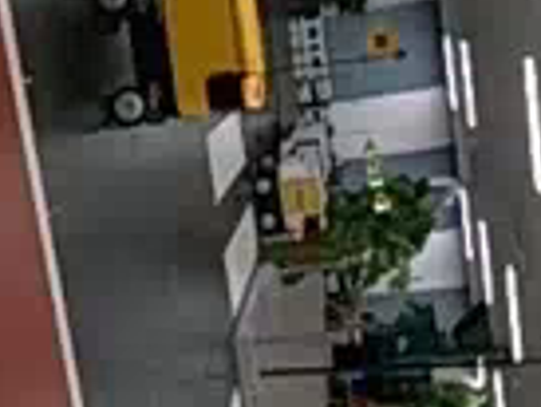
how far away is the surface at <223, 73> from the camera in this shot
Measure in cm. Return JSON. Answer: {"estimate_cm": 403}
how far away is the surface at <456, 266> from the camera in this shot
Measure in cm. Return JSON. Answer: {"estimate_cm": 1308}
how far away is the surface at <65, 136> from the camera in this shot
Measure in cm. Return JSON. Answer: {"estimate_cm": 349}
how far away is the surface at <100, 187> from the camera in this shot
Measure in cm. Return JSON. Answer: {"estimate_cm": 387}
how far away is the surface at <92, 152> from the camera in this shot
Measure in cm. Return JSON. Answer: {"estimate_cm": 384}
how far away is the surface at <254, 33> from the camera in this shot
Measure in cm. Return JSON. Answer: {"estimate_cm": 410}
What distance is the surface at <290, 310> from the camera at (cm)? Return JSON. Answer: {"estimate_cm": 945}
